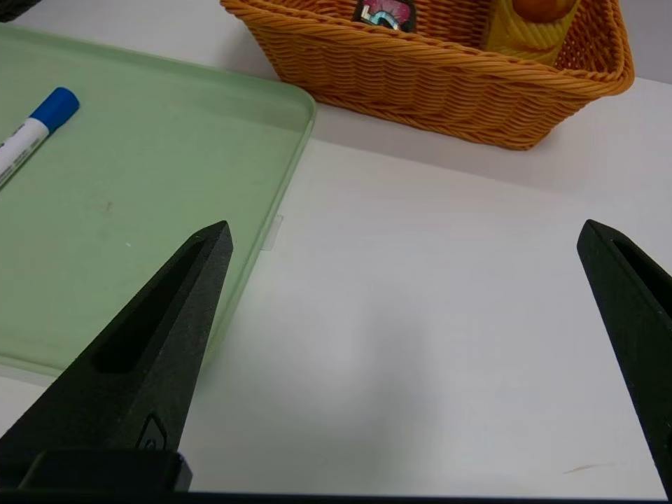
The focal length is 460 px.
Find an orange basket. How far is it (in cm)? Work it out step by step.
Position in the image: (418, 79)
Endpoints: (278, 74), (633, 74)
Apparent size = 633 − 278 = 355 px
Actual size ≈ 26.0 cm
Depth = focal length × actual size ÷ apparent size = 460 × 26.0 ÷ 355 = 33.7 cm
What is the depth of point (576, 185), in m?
0.361
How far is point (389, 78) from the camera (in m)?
0.336
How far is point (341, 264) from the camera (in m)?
0.291
